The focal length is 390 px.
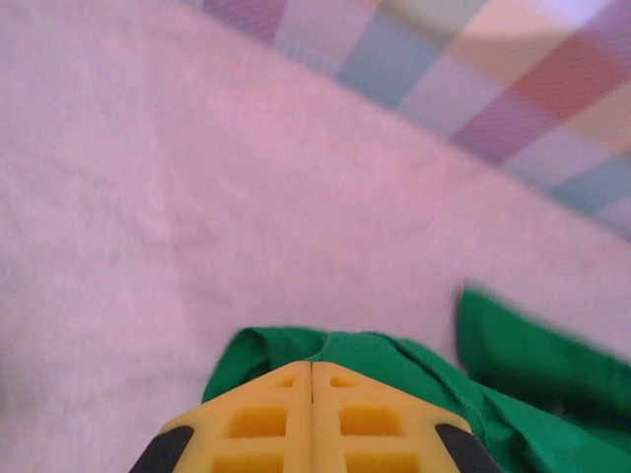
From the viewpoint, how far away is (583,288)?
50.2 cm

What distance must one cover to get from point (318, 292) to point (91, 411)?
20.0 centimetres

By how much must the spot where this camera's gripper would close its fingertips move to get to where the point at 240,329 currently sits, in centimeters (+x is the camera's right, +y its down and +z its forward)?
(-5.9, 4.2, 23.1)

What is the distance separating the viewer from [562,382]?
36.0 centimetres

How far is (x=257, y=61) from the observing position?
43.0 centimetres

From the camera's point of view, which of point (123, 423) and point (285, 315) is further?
point (285, 315)

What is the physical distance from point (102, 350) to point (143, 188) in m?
0.14

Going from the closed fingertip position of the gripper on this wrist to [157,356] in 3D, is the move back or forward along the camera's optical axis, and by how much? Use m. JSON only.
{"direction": "forward", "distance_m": 0.201}

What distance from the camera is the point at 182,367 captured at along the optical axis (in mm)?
298

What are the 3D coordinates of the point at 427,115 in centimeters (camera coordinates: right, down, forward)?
(15.3, -15.9, 50.1)

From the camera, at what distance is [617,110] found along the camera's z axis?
1.410 feet

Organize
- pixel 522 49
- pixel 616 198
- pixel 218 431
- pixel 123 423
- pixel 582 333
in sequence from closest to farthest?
pixel 218 431 < pixel 123 423 < pixel 522 49 < pixel 582 333 < pixel 616 198

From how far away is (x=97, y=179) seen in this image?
1.057 feet

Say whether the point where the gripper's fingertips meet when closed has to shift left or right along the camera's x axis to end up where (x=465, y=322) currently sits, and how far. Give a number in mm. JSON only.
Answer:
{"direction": "right", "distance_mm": 163}

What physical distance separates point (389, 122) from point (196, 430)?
461mm

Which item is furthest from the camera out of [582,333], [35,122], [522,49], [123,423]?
[582,333]

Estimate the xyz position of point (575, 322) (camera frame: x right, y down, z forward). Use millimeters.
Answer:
(328, 105, 474)

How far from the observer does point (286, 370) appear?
0.08 metres

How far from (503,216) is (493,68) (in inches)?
7.06

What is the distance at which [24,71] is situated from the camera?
330 millimetres

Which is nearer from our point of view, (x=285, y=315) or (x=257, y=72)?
(x=285, y=315)

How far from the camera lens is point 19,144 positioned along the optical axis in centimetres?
30.9

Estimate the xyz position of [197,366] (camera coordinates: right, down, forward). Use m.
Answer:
(-0.088, 0.100, 0.302)

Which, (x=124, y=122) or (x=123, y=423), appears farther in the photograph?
(x=124, y=122)

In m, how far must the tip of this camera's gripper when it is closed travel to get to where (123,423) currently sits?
0.24

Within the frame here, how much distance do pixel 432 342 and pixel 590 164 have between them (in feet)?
1.11

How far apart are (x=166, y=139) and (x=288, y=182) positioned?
122mm
